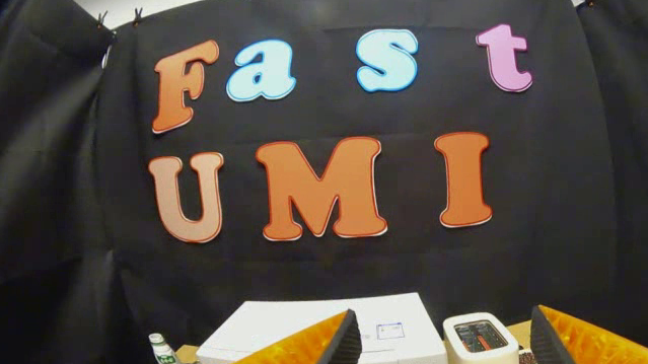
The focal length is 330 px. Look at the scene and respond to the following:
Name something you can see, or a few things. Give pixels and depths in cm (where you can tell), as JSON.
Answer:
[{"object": "green label", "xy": [162, 352]}, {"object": "white toaster", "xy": [481, 354], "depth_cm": 43.4}]

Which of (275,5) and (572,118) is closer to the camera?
(572,118)

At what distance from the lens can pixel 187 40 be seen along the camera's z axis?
1003 millimetres

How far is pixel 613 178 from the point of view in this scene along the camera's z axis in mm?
752

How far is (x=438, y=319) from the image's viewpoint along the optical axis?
0.826 m

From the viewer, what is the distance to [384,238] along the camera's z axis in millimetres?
864

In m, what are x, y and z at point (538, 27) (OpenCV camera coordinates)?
(0.682, -0.626, 0.843)

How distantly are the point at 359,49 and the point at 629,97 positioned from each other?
87.5 centimetres

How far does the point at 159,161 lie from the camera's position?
97.8cm

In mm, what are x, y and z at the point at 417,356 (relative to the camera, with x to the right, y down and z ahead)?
(103, 269, 375)

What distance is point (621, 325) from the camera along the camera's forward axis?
2.102 feet

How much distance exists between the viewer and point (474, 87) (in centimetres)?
85.4

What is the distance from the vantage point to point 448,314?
0.823 m

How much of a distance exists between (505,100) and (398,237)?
0.557 metres

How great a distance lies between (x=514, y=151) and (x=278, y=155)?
0.668m

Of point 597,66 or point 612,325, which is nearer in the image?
point 612,325

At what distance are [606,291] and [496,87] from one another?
85.2 centimetres
